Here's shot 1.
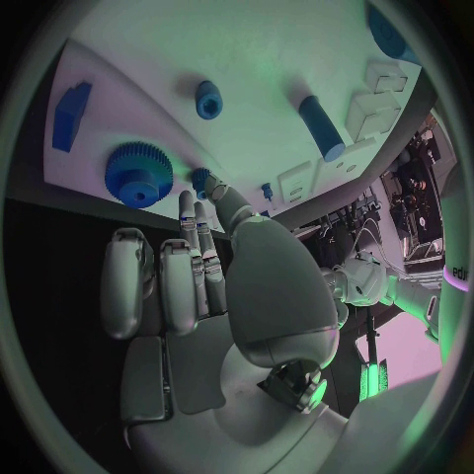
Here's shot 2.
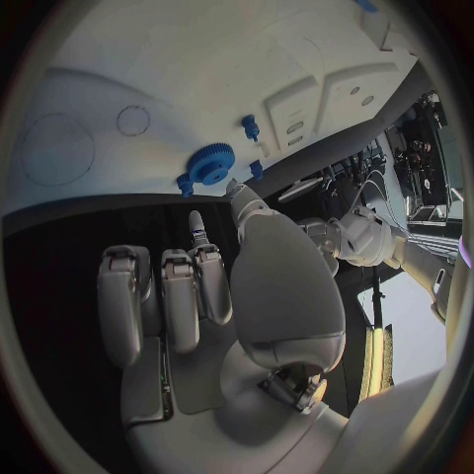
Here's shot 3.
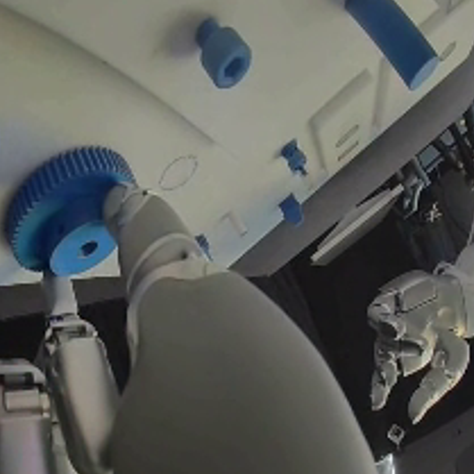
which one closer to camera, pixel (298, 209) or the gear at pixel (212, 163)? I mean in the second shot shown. the gear at pixel (212, 163)
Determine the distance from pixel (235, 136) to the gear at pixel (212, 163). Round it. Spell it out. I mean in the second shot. four centimetres
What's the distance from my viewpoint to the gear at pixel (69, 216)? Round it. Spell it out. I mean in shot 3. eleven centimetres
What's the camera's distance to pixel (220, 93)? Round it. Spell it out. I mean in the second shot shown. eight centimetres
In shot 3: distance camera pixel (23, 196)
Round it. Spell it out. ten centimetres
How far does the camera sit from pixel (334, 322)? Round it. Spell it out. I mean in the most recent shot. two hundred forty-one centimetres
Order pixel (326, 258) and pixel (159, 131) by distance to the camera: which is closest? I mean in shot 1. pixel (159, 131)
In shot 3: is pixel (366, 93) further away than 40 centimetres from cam no
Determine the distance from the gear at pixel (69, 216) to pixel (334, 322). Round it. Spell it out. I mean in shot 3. two hundred fifty-one centimetres
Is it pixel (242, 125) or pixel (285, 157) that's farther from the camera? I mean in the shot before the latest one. pixel (285, 157)
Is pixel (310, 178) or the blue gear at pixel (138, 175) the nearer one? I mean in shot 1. the blue gear at pixel (138, 175)
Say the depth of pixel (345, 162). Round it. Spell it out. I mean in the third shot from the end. seventeen centimetres
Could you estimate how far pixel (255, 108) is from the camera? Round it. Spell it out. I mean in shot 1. eight centimetres
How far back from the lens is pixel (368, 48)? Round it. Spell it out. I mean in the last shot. nineteen centimetres
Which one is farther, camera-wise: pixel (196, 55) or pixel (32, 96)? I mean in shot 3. pixel (196, 55)
